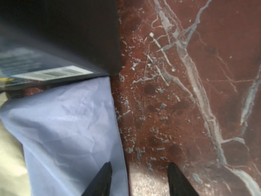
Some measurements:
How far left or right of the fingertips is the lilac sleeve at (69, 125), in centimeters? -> left by 5.4 cm
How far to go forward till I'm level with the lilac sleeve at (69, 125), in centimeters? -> 0.9 cm
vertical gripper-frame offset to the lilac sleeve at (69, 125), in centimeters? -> up by 3.3 cm
